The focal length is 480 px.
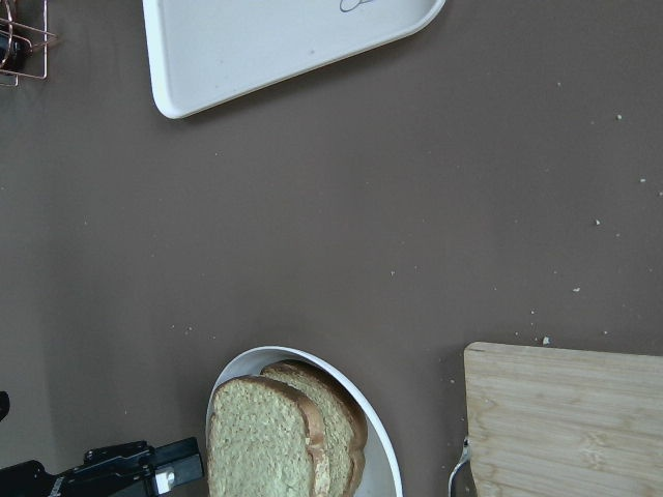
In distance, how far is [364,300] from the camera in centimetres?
36.5

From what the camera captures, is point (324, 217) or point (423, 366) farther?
point (324, 217)

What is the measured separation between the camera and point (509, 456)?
0.958ft

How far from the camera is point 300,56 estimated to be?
37.8 cm

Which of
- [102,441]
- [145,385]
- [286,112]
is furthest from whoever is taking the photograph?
[102,441]

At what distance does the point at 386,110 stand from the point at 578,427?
23.4 cm

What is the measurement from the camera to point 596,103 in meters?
0.266

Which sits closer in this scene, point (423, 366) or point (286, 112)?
point (423, 366)

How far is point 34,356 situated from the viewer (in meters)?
0.703

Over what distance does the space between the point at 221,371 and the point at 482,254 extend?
0.928 ft

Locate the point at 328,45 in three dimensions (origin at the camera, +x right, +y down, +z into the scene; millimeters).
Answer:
(-3, -153, 362)

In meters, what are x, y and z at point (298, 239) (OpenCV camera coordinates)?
(-0.028, -0.006, 0.397)

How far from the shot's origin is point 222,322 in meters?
0.460

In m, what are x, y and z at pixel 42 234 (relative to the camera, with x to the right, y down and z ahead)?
(-0.400, -0.017, 0.659)

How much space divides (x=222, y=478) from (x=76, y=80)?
0.487 meters

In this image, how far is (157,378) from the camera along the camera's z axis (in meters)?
0.528

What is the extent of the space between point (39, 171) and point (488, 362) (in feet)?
2.081

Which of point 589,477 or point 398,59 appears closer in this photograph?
point 589,477

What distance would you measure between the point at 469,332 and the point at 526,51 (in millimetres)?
179

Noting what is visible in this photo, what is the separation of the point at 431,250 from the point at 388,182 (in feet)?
0.189

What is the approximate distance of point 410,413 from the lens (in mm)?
348

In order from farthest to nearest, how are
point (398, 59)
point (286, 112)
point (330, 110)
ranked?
point (286, 112) → point (330, 110) → point (398, 59)

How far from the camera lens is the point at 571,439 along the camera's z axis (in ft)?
0.889
